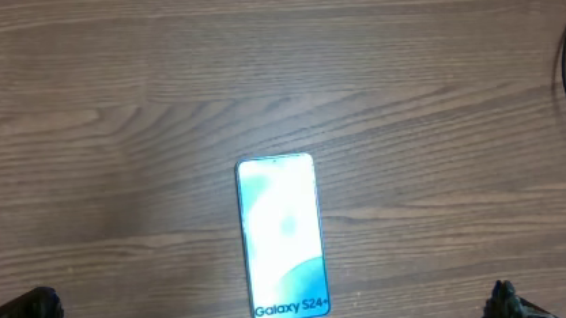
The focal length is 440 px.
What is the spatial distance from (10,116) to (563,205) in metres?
0.58

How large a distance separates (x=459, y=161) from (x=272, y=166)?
0.20 meters

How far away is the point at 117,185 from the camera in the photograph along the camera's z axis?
414 millimetres

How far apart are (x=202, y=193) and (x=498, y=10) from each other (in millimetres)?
391

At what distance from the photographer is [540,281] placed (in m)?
0.47

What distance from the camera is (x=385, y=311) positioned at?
17.45 inches

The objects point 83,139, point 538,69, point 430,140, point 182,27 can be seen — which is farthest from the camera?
point 538,69

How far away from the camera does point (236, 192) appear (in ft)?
1.41

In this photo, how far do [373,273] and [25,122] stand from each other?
364 mm

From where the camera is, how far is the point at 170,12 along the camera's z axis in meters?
0.44

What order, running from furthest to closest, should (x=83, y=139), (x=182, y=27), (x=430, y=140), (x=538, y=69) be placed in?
1. (x=538, y=69)
2. (x=430, y=140)
3. (x=182, y=27)
4. (x=83, y=139)

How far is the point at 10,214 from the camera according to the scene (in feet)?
1.30

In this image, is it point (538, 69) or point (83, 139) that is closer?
point (83, 139)

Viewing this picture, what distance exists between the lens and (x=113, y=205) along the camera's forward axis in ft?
1.35

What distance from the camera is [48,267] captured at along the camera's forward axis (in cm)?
39.6

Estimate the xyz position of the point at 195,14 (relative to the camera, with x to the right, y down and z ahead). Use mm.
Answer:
(-89, -146, 444)

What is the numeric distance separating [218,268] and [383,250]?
0.544ft

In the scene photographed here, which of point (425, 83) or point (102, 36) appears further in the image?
point (425, 83)

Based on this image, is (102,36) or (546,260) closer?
(102,36)

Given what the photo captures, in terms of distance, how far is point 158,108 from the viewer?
42.8cm

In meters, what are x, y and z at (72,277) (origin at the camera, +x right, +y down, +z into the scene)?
(-0.191, 0.108, 0.399)

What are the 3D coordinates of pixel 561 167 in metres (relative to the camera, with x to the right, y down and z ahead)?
(0.312, 0.010, 0.495)

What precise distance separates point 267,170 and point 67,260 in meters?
0.20
